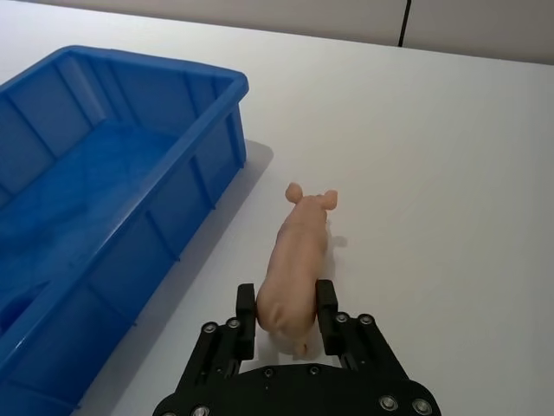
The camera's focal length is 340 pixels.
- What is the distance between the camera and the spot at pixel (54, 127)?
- 28.6 cm
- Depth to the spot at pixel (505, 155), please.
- 26.7 cm
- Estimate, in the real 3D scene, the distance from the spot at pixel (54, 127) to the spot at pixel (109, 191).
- 7.9 cm
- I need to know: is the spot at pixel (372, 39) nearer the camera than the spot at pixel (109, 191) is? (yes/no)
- no
